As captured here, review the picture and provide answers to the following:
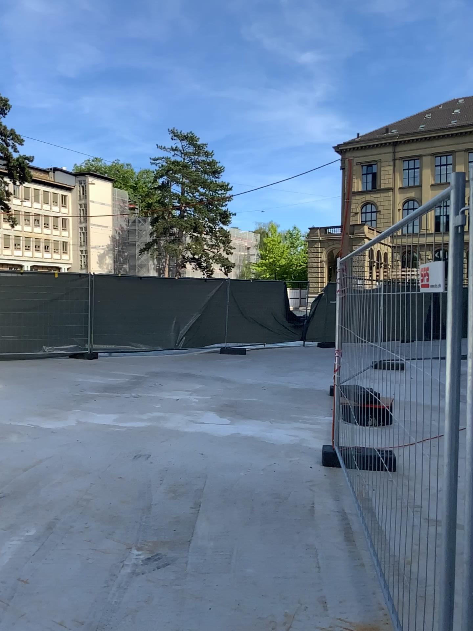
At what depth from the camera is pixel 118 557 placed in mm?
3176

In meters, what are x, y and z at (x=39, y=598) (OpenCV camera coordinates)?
(-1.03, 1.52, 2.74)

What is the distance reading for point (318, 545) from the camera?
3367 mm

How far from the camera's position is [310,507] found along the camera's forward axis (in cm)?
395

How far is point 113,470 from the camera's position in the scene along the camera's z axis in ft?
15.1

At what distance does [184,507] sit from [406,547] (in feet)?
5.22

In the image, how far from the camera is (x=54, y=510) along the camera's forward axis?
3.82m

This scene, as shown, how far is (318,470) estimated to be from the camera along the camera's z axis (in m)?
4.80

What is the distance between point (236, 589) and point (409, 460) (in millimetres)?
1268

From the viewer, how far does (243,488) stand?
4.36 meters

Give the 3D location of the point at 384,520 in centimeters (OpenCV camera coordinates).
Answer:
(105, 149, 369)

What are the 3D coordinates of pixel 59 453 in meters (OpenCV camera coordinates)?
(-1.67, 1.38, 4.97)

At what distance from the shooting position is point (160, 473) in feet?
15.1

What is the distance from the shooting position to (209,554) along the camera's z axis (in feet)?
10.6
